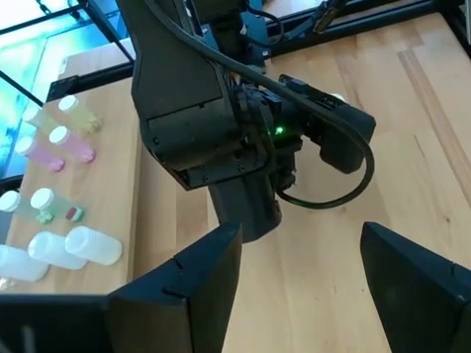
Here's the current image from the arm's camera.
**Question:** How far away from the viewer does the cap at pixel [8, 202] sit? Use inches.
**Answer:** about 15.6 in

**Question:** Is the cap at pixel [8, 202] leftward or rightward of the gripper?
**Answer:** left

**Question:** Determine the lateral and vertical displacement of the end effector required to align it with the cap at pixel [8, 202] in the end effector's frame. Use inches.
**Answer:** left 13.6 in / down 4.2 in

